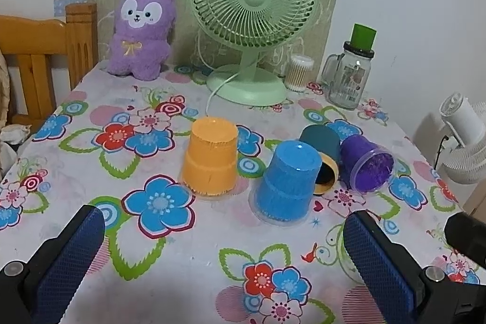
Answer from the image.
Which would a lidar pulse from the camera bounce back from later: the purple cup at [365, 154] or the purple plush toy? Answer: the purple plush toy
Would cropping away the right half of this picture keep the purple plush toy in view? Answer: yes
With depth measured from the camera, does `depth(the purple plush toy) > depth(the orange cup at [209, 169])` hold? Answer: yes
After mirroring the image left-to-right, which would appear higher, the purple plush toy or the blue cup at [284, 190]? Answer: the purple plush toy
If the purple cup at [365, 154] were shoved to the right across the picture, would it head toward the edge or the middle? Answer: the edge
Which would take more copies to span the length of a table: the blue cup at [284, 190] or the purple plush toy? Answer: the blue cup
